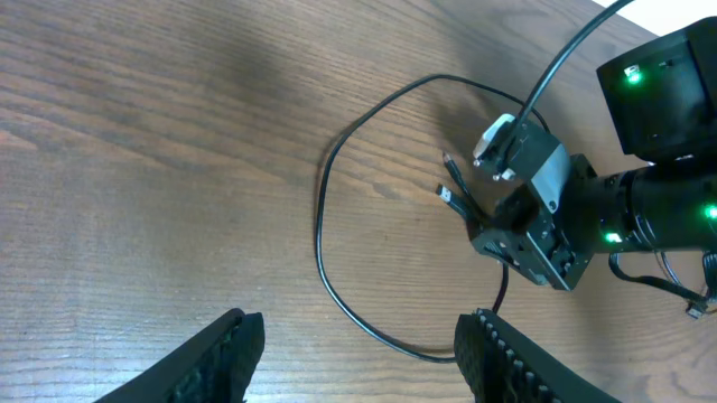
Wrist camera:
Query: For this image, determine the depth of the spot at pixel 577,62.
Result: It's roughly 20 in from the lens.
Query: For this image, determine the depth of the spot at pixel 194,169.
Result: It's roughly 11 in from the lens.
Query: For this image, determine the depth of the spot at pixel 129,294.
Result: It's roughly 9 in from the lens.
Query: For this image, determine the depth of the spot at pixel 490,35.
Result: It's roughly 17 in from the lens.
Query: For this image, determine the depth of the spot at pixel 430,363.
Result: It's roughly 13 in from the lens.
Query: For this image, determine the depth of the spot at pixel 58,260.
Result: It's roughly 9 in from the lens.
